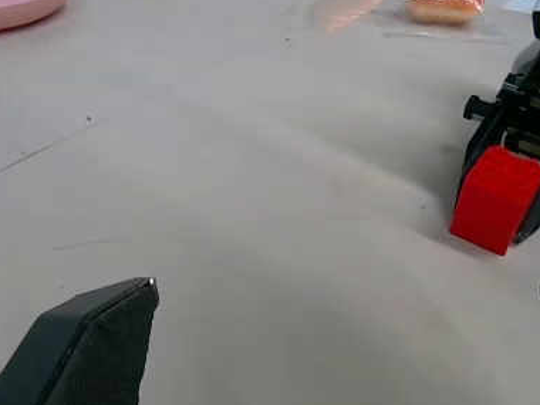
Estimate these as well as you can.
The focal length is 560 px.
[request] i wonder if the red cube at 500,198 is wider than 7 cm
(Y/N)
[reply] N
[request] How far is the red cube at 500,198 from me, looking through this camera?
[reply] 25.8 cm
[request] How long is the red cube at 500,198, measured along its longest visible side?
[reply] 4.7 cm
